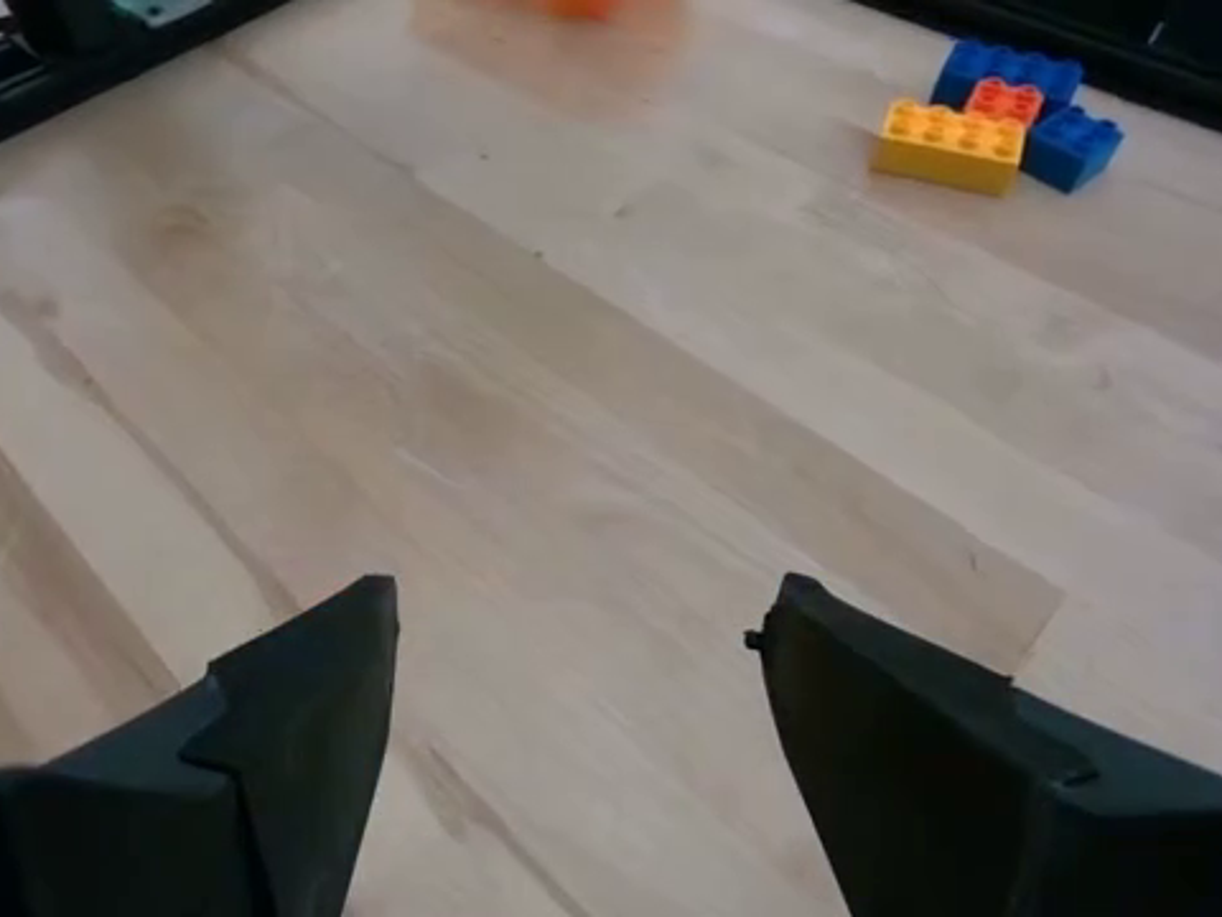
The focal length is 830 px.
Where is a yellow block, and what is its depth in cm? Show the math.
Pixel: (950, 149)
Opposite edges: (882, 133), (1019, 161)
Apparent size = √((1019 - 882)² + (161 - 133)²) = 140 px
Actual size ≈ 6.3 cm
Distance from the camera = focal length × actual size / apparent size = 830 × 6.3 / 140 = 37.4 cm
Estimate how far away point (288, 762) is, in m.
0.064
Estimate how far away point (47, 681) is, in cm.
28.3
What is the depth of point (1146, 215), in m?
0.385
